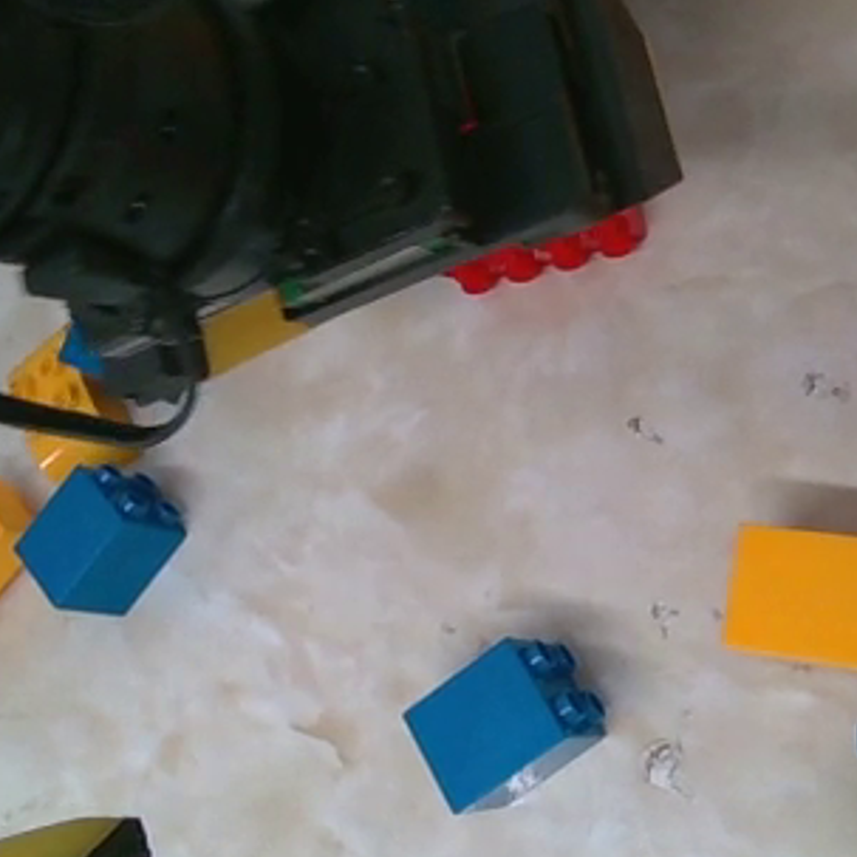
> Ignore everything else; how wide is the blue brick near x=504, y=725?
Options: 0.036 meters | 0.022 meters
0.036 meters
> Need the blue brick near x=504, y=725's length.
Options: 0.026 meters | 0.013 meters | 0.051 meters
0.051 meters
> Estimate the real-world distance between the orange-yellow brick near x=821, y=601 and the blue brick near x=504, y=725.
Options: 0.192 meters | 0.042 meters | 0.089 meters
0.089 meters
